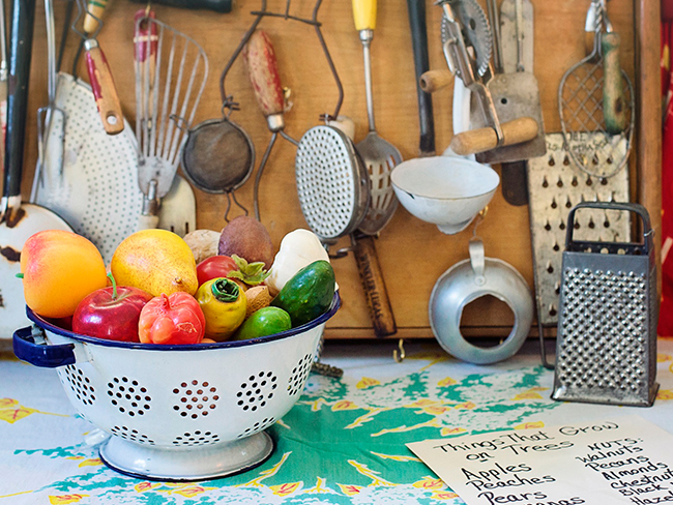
The 3D distance between the perforated metal bowl at (178, 395) and the wooden-handled utensil at (104, 88) comes to 397 millimetres.
From the viewpoint of this photo, the pile of fruit is 876 millimetres away.
From the lens, the wooden-handled utensil at (104, 88) is about 1091 millimetres away.
The depth at the red-handled utensil at (266, 94) is 1114 millimetres.
